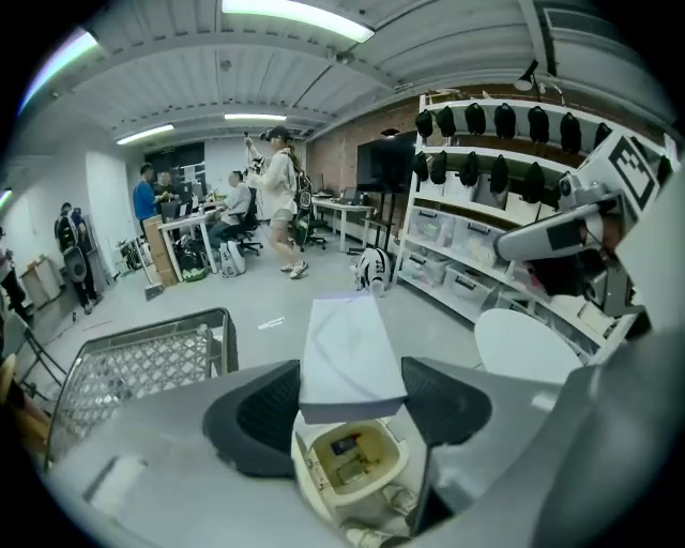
When the surface at <265, 341> and the surface at <279, 319> are compared by camera distance, the farther is the surface at <279, 319>.
Seen from the camera, the surface at <363, 209> lies at a depth of 2.4 m.
The surface at <392, 317> is at a depth of 1.4 m.
